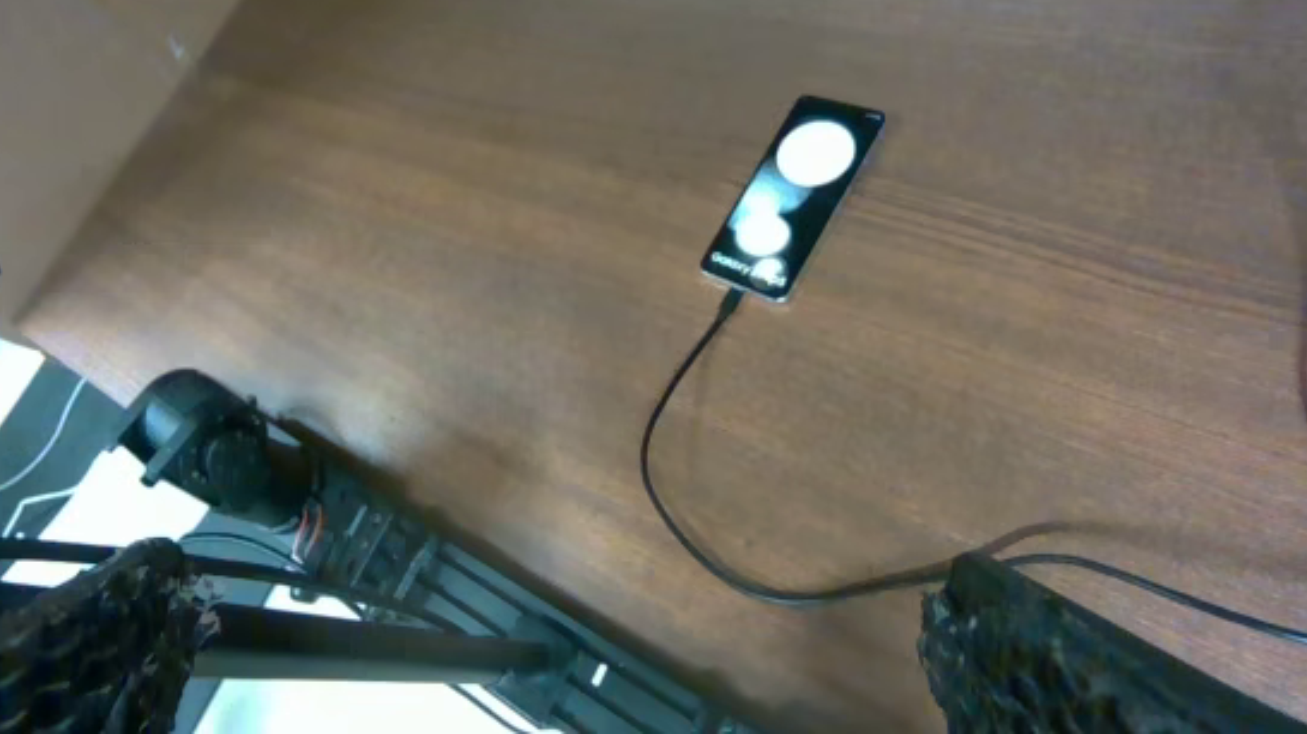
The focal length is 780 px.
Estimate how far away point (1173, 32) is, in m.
0.521
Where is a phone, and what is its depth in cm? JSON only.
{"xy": [821, 147], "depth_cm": 58.5}
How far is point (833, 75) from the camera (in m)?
0.612
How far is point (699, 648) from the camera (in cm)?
47.1
